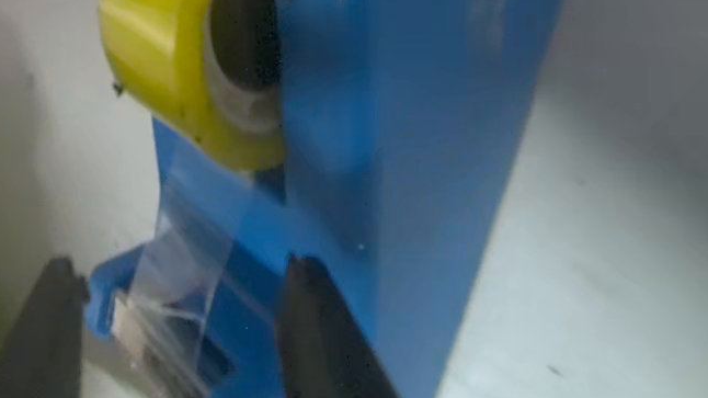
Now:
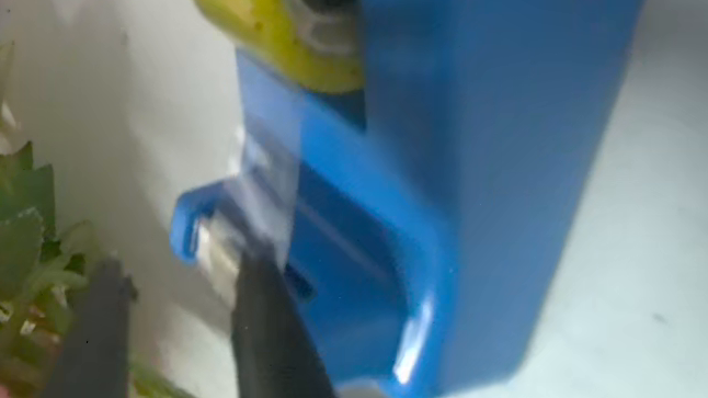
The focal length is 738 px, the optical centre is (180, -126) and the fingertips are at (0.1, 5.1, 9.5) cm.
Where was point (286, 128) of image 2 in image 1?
[208, 201]
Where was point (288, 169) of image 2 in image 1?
[210, 242]
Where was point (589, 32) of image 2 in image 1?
[493, 101]
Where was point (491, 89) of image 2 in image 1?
[406, 159]
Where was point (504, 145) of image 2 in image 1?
[416, 210]
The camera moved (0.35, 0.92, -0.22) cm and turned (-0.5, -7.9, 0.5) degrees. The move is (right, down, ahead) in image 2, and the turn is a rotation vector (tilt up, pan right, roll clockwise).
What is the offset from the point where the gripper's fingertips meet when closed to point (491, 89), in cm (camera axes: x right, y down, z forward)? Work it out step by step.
In image 1: (406, 159)
Lens distortion: small
Without the rotation = (406, 159) rotated by (0.5, 7.9, -0.5) degrees = (525, 164)
Disparity in y = 164 - 89 = 75 px
Pixels from centre = 164 - (-126) = 290 px
Depth = (focal length * move down - pixels from centre * move ahead) / disparity = (738 * 0.92 - 290 * (-0.22)) / 75 = (678.96 - (-63.8)) / 75 = 742.76 / 75 = 9.9 cm
Right of the camera ~ 4.2 cm
Down from the camera ~ 2.7 cm
From the fingertips = (right, down, depth) - fingertips = (4.2, 2.7, 9.9) - (0.1, 5.1, 9.5) = (4.1, -2.4, 0.4) cm
Between the fingers? no
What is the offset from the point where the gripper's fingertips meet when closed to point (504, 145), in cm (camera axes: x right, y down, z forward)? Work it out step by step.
In image 1: (416, 210)
Lens distortion: small
Without the rotation = (416, 210) rotated by (0.5, 7.9, -0.5) degrees = (536, 218)
Disparity in y = 218 - 145 = 73 px
Pixels from centre = 218 - (-126) = 344 px
Depth = (focal length * move down - pixels from centre * move ahead) / disparity = (738 * 0.92 - 344 * (-0.22)) / 73 = (678.96 - (-75.68)) / 73 = 754.64 / 73 = 10.3 cm
Right of the camera ~ 4.5 cm
Down from the camera ~ 3.5 cm
From the fingertips = (right, down, depth) - fingertips = (4.5, 3.5, 10.3) - (0.1, 5.1, 9.5) = (4.4, -1.6, 0.8) cm
Between the fingers? maybe
